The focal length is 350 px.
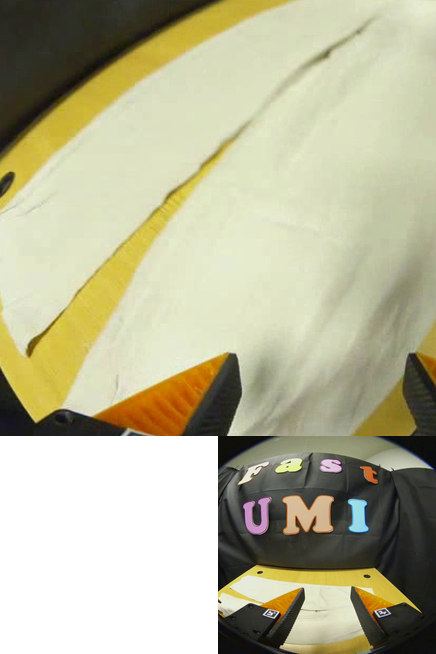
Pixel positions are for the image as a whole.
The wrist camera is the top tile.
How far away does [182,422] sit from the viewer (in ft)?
0.305

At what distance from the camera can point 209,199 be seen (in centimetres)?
29.6

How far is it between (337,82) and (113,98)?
318 millimetres

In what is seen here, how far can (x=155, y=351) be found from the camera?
239 mm

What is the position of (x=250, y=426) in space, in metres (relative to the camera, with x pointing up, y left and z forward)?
(-0.151, -0.010, 0.180)

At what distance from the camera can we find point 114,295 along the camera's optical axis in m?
0.279

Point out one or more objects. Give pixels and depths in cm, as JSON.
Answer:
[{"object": "white trousers", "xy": [322, 204], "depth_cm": 25.2}]

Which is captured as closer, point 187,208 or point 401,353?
point 401,353

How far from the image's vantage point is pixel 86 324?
273mm

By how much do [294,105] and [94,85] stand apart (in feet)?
1.245

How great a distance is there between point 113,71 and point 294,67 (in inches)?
13.26

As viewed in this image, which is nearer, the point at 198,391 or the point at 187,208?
the point at 198,391

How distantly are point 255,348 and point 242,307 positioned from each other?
35 millimetres

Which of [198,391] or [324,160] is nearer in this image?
[198,391]

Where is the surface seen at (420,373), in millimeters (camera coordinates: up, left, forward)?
(-73, -75, 104)

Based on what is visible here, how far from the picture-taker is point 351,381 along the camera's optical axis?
0.575 ft

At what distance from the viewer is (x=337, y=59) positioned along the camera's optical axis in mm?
348

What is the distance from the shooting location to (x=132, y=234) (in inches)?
12.13
